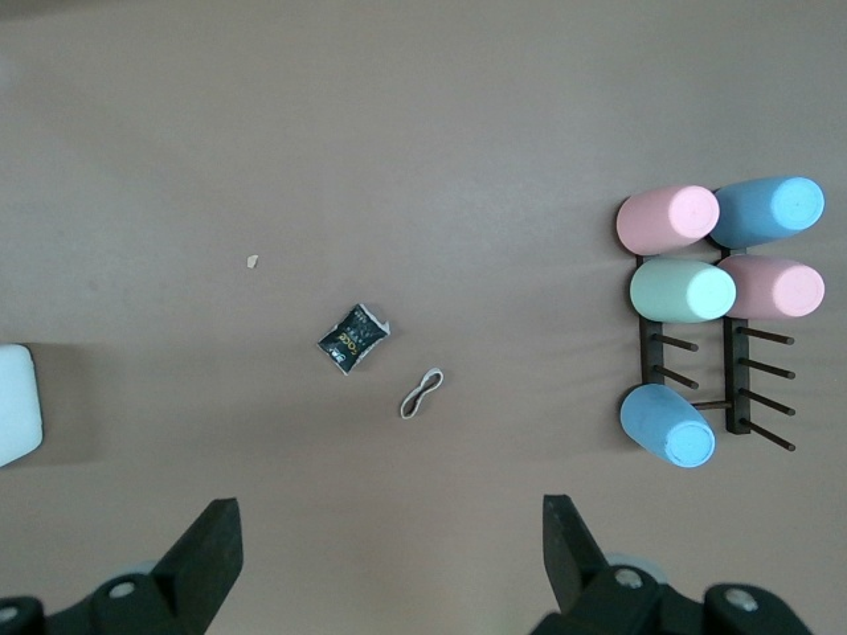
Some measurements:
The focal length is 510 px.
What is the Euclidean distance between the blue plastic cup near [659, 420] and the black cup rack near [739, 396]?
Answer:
~168 mm
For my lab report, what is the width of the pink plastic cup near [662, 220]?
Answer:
~65 mm
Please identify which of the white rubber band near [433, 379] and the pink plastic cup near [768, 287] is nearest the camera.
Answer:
the pink plastic cup
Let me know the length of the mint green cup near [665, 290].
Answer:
~118 mm
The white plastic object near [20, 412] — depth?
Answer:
~622 mm
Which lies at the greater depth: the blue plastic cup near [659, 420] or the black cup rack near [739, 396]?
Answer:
the black cup rack
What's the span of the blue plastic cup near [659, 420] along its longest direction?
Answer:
~116 mm
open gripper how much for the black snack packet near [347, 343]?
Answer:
~48 mm
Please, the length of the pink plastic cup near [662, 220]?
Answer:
~113 mm
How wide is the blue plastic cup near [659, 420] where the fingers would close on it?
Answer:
~66 mm
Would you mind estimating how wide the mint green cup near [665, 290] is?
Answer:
~66 mm
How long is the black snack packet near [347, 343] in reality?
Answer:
~74 mm
